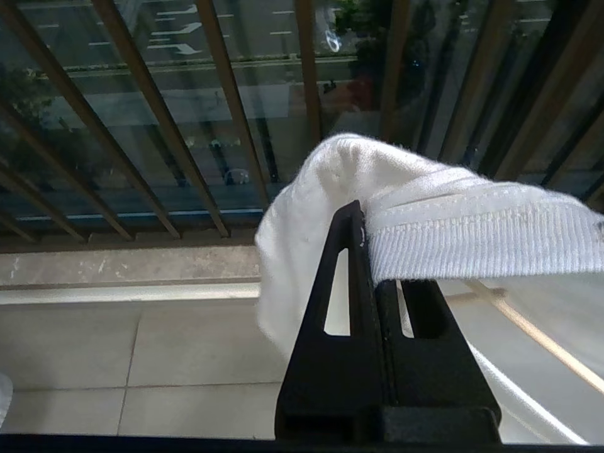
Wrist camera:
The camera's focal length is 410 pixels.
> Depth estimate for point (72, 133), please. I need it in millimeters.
770 millimeters.
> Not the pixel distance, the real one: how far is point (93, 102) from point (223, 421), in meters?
0.887 meters.
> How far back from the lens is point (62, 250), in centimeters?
112.8 centimeters.
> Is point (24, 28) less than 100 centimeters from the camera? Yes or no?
Yes.
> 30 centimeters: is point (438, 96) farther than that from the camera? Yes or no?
Yes.
